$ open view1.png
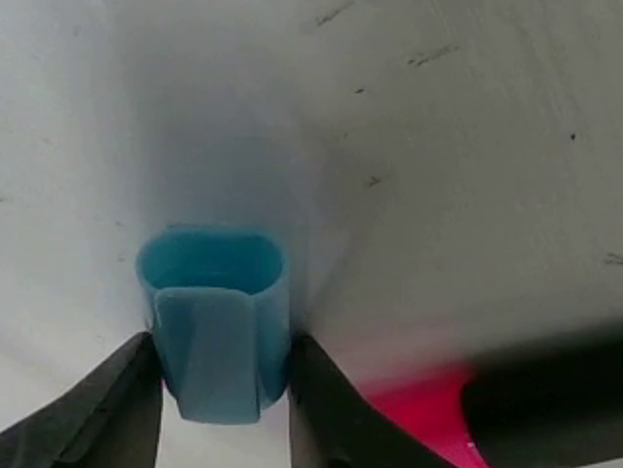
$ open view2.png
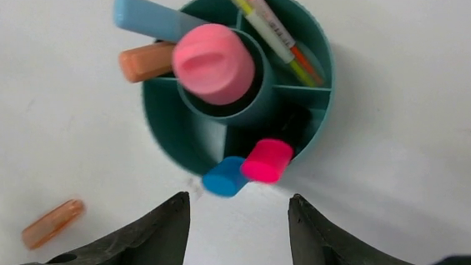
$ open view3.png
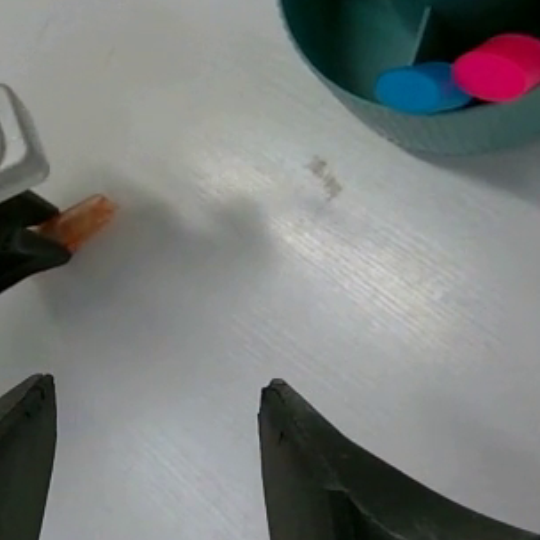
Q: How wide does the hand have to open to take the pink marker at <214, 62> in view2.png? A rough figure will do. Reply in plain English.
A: Best guess: 49 mm.
